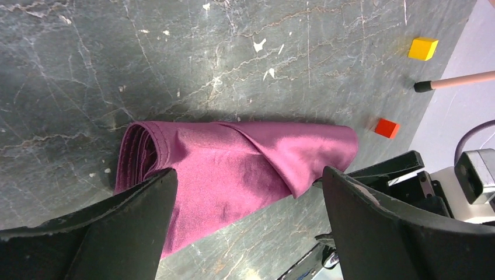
How wide is the yellow cube where the fingers would close on it (centimetres)? The yellow cube: about 3.2 cm.
how far is the yellow cube seen at (423, 46) from the small orange block seen at (387, 128) in real life
Use centimetres. It comes to 12.5 cm.
Please report the distance between the lens and the small orange block seen at (387, 128). Use centimetres. It's about 40.0 cm away.
distance camera the yellow cube
Use centimetres. 35.0 cm or so.
